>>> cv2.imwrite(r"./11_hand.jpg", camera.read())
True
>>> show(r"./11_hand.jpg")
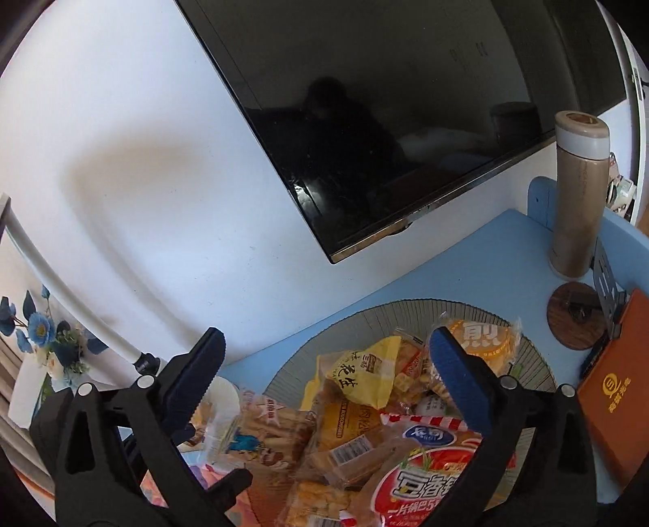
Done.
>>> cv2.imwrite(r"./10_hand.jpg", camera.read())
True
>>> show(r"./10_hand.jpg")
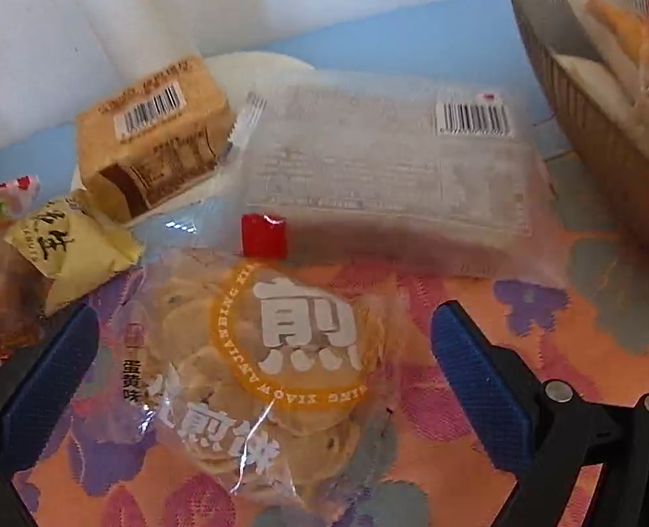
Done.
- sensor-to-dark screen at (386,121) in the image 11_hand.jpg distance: 14.4 cm
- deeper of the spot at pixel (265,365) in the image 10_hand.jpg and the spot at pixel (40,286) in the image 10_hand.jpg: The spot at pixel (40,286) in the image 10_hand.jpg
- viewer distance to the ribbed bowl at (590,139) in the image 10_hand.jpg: 10.4 cm
